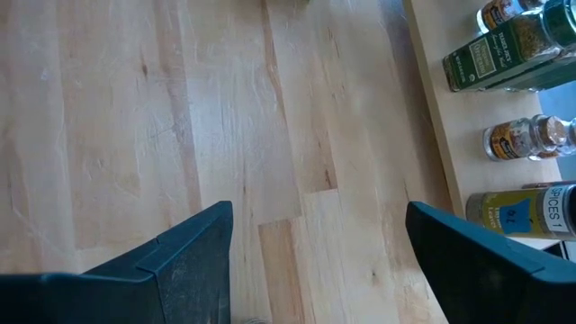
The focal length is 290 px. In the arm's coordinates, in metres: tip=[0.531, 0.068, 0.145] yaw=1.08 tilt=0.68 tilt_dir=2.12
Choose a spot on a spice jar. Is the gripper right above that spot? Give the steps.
Spice jar: at (523, 138)
Spot straight below the gripper: (238, 218)
Gap right in the image ≈ 0.270 m
Gap up in the image ≈ 0.081 m
Image right, in the arm's axes = (cos(yaw), sin(yaw)) = (cos(1.08), sin(1.08)) = (0.471, 0.882)
Image up, in the arm's axes = (-sin(yaw), cos(yaw)) = (-0.882, 0.471)
Move = gap right * image right + gap up * image up = 0.270 * (0.471, 0.882) + 0.081 * (-0.882, 0.471) = (0.056, 0.276) m
Goal = tip + move = (0.531, 0.068) + (0.056, 0.276) = (0.587, 0.344) m
Distance to move = sqrt(0.056^2 + 0.276^2) = 0.282 m
Lined up (within 0.02 m)? 0.282 >= 0.02, so no
